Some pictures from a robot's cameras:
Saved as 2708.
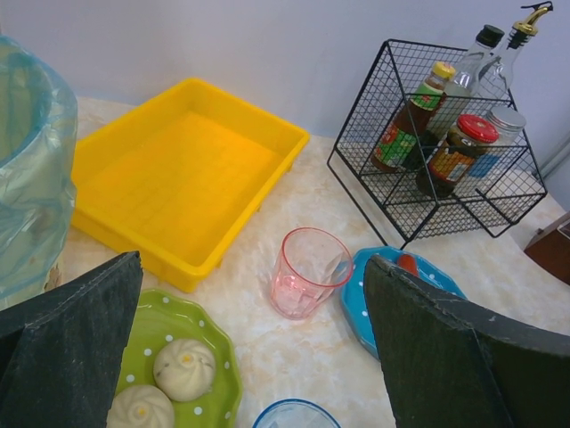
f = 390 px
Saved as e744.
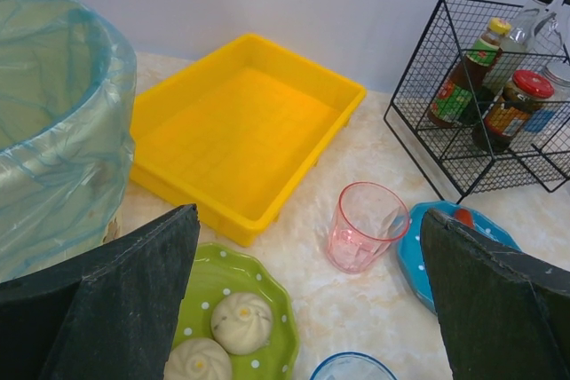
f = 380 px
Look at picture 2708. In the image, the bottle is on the right.
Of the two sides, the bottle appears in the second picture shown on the right.
